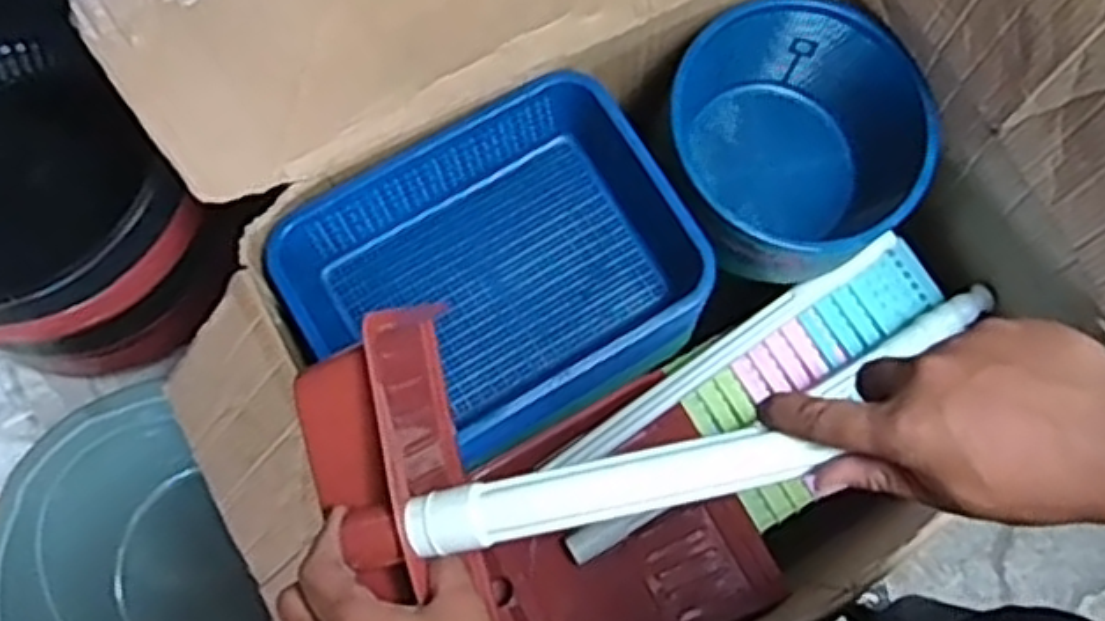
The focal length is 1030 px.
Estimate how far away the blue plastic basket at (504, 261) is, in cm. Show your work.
Endpoints: (309, 356), (657, 164)
Real size: about 38.3 cm
Apparent size = sqrt((657 - 309)^2 + (356 - 164)^2) = 397 px
Depth = focal length * real size / apparent size = 1030 * 38.3 / 397 = 99.4 cm
